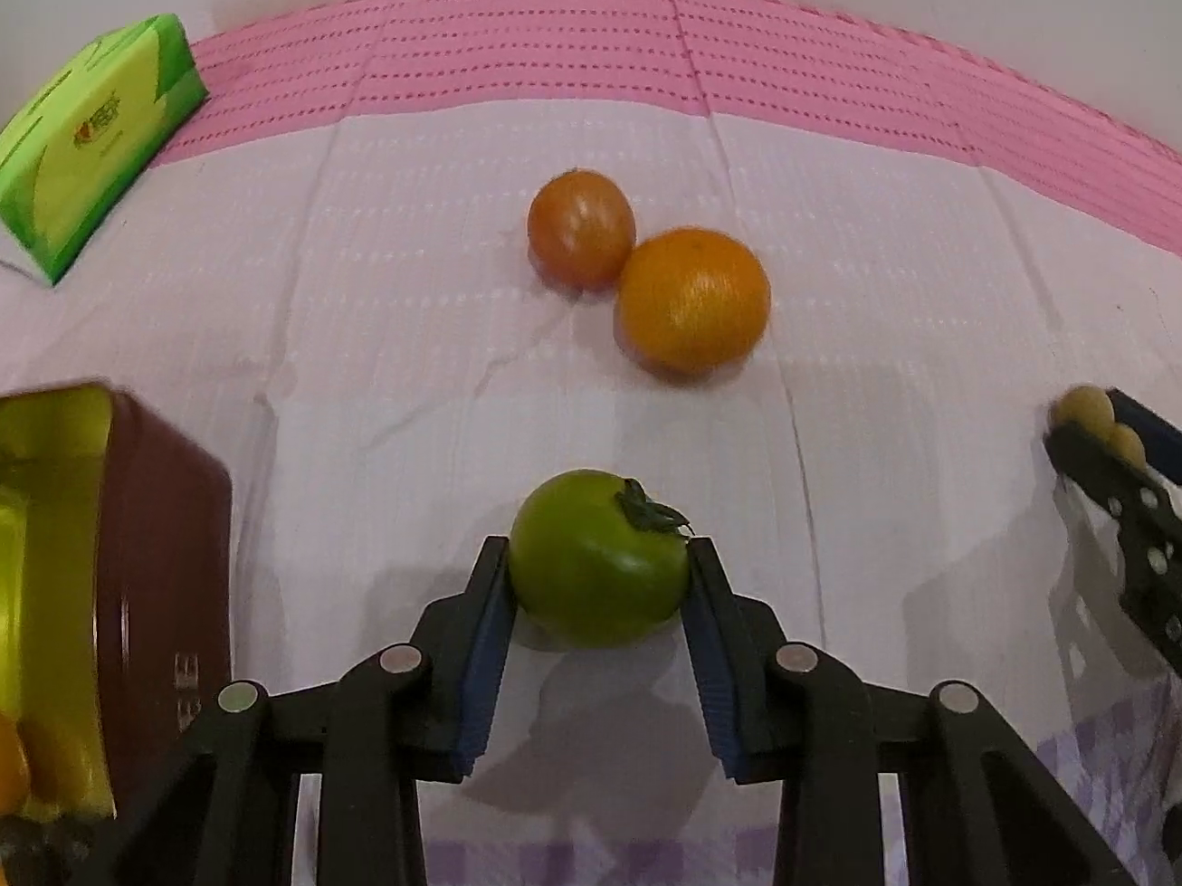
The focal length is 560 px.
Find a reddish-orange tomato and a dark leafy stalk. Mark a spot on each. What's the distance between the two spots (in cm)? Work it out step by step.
Reddish-orange tomato: pixel (581, 226), depth ≈ 14.2 cm
Dark leafy stalk: pixel (650, 510), depth ≈ 10.0 cm
Offset across the image ≈ 6.8 cm
Depth offset = 14.2 - 10.0 = 4.2 cm
Distance = √(offset across the image² + depth offset²) = √(6.8² + 4.2²) = 8.0 cm
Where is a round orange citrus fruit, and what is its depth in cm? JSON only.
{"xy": [691, 312], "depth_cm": 12.9}
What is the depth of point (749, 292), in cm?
13.2
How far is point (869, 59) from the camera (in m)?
0.243
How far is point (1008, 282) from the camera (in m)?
0.179
